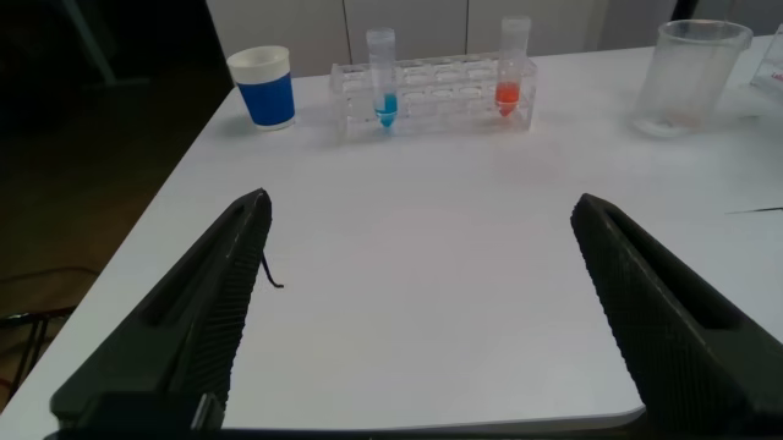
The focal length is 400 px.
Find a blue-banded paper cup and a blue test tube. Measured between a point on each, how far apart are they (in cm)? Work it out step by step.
Blue-banded paper cup: at (259, 66), depth ≈ 47.4 cm
Blue test tube: at (379, 36), depth ≈ 43.5 cm
Difference in the image plane ≈ 14.6 cm
Depth difference = 47.4 − 43.5 = 3.9 cm
Straight-line distance = √(difference in the image plane² + depth difference²) = √(14.6² + 3.9²) = 15.1 cm
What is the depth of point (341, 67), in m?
0.503
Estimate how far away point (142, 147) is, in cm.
226.8
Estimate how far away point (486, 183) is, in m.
0.408
